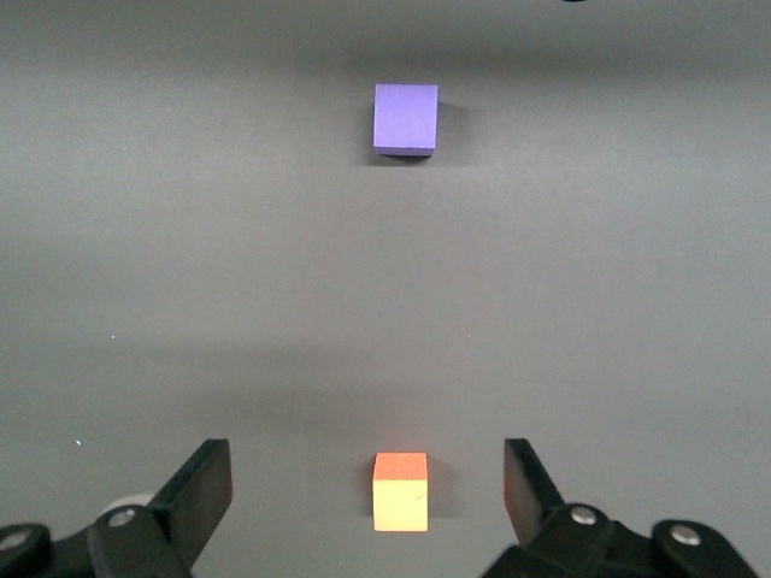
The span of the orange block near (400,491) from edge to edge is 6 centimetres.
The z-distance from the camera to the orange block near (400,491) is 51 centimetres.
The range from the camera to the purple block near (406,118) is 45 centimetres.
